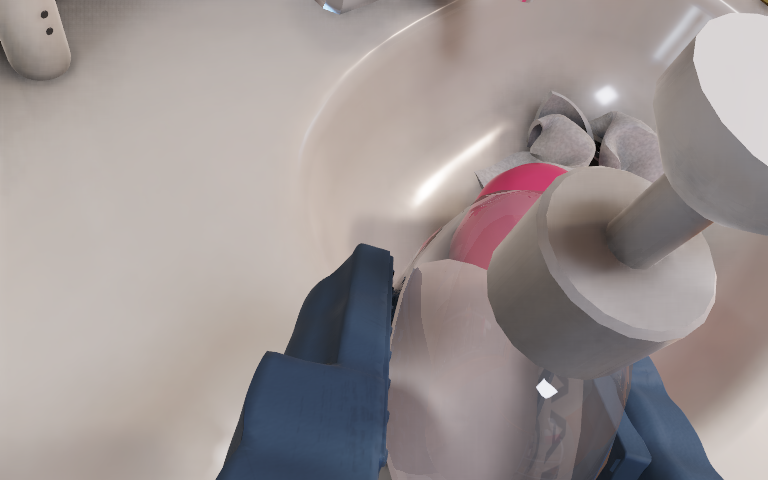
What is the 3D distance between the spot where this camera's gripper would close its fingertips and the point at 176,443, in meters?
0.135

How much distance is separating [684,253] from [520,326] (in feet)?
0.080

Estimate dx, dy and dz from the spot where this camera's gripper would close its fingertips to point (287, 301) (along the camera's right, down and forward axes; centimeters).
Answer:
(-4.4, 1.2, 12.7)

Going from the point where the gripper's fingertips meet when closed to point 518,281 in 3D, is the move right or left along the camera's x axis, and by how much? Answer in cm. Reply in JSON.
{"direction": "right", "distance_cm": 2.0}

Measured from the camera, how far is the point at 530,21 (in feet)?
1.642

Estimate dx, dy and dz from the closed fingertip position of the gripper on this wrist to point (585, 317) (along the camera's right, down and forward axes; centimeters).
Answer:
(2.7, -0.7, -7.6)

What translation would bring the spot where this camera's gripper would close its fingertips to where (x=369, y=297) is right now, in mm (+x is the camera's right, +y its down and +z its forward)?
(-1, -6, -30)

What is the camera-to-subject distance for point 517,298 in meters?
0.083

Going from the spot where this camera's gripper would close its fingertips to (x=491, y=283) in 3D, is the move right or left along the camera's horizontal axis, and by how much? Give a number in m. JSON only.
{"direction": "right", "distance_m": 0.018}

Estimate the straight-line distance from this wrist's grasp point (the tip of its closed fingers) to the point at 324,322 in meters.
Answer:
0.035

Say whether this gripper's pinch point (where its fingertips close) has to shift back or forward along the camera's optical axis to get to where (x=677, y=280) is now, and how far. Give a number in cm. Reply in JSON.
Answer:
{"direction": "back", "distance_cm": 7.2}

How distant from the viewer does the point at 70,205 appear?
0.900 feet

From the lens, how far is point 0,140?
28.2 cm

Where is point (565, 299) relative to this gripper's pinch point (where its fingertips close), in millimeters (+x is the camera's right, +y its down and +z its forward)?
(24, -10, -75)

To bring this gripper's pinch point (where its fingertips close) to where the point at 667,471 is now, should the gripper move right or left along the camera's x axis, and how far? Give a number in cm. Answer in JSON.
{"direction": "right", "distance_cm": 5.1}

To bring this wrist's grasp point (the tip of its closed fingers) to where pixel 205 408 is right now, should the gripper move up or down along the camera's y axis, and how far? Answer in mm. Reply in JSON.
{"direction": "down", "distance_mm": 53}

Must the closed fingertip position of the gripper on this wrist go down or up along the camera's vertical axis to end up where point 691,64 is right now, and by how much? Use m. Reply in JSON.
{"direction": "up", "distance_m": 0.033}

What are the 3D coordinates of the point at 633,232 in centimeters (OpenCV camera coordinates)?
(3.1, -0.1, 7.4)

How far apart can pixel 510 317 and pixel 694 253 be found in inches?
1.04

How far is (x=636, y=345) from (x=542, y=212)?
21mm
